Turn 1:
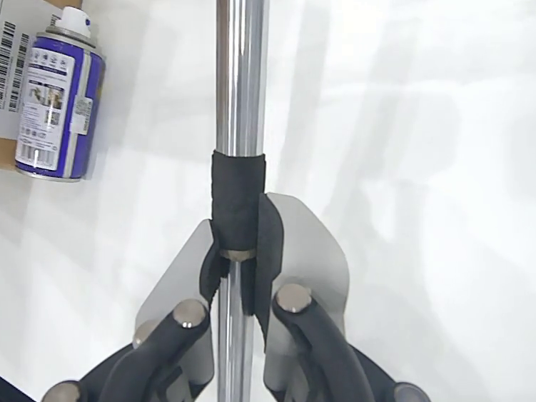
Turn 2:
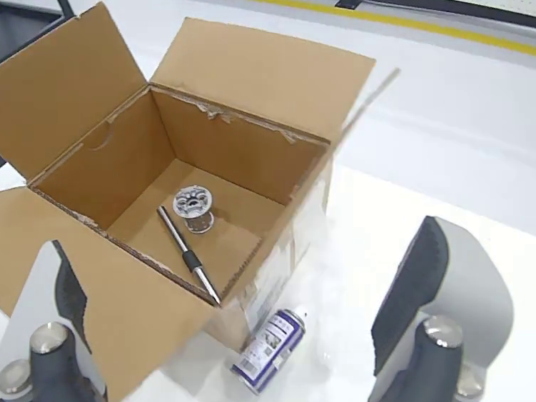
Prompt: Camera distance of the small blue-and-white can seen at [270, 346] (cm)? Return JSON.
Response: {"answer_cm": 39.1}

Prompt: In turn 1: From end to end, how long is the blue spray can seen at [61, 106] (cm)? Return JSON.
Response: {"answer_cm": 12.5}

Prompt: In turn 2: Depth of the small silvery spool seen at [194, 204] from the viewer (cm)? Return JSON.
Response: {"answer_cm": 50.4}

